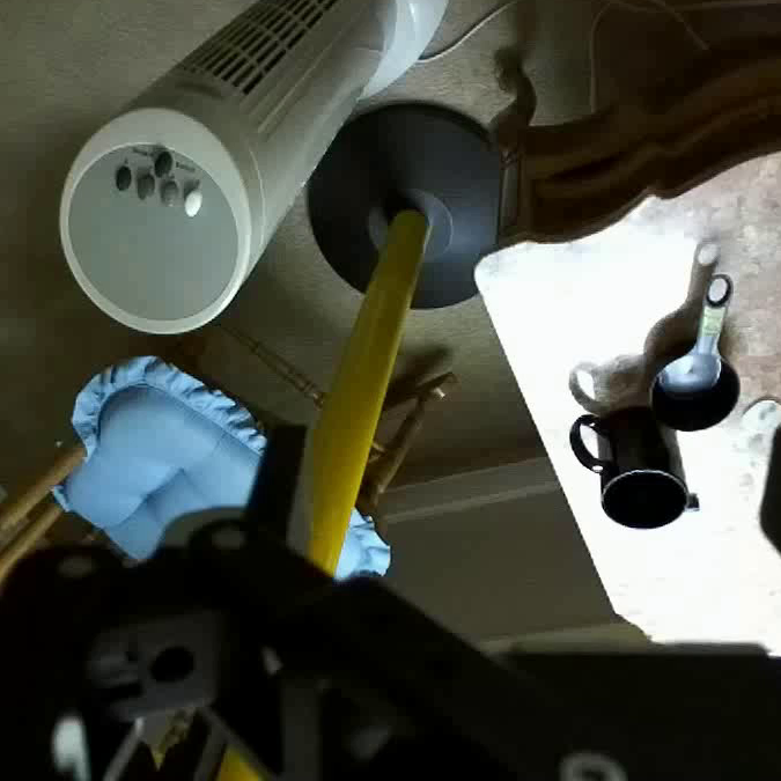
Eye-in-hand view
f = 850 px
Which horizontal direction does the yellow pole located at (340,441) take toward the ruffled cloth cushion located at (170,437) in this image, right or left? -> left
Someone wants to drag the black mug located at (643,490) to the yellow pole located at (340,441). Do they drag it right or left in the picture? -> left
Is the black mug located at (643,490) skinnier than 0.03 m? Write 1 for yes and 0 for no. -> 0
